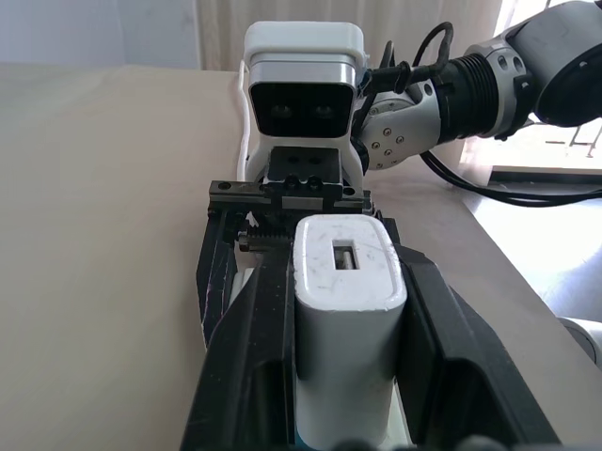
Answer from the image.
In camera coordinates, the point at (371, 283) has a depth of 73 millimetres.
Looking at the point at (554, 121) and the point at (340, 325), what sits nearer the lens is the point at (340, 325).
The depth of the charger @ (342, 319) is 69 millimetres.
